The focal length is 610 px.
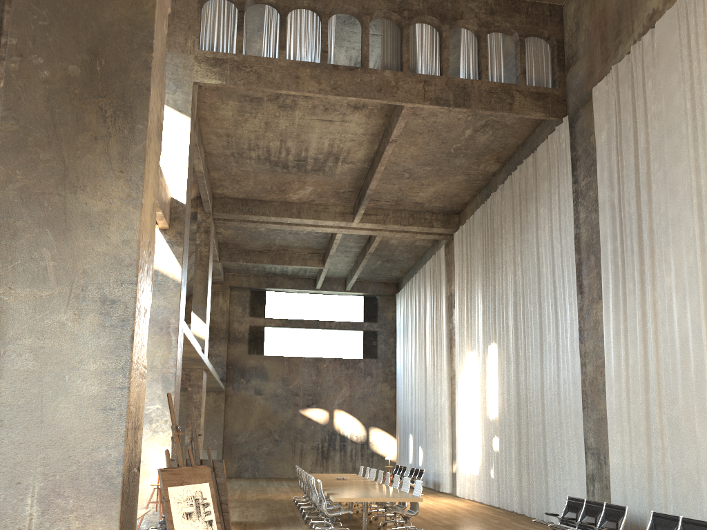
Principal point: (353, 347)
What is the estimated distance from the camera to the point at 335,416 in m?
28.3

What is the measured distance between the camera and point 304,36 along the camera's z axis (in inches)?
510

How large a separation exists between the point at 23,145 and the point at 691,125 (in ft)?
29.4

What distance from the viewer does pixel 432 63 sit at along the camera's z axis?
13.4m

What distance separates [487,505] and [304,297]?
42.8 m

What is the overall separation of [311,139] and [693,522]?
12127 millimetres

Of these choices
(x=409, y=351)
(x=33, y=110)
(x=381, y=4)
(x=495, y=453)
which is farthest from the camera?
(x=409, y=351)

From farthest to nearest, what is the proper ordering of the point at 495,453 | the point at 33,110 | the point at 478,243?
the point at 478,243 → the point at 495,453 → the point at 33,110

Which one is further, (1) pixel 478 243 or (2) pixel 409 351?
(2) pixel 409 351

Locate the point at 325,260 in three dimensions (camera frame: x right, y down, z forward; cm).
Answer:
(-113, -351, 2462)

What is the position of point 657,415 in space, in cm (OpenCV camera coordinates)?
(480, 107, 957)

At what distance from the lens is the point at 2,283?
4.44 m

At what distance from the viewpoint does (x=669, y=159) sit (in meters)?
9.58

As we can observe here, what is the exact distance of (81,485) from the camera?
4.32m

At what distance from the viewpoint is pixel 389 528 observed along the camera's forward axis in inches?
483

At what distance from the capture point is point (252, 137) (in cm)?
1548

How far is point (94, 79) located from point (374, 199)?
49.4 feet

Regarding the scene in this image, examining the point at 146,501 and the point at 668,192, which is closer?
the point at 668,192

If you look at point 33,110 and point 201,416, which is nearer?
point 33,110

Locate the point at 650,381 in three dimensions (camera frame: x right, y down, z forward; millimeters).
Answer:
(4865, 563, 9954)

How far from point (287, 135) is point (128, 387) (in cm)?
1226

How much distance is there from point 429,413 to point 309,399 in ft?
24.3

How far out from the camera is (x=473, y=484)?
17.7 m
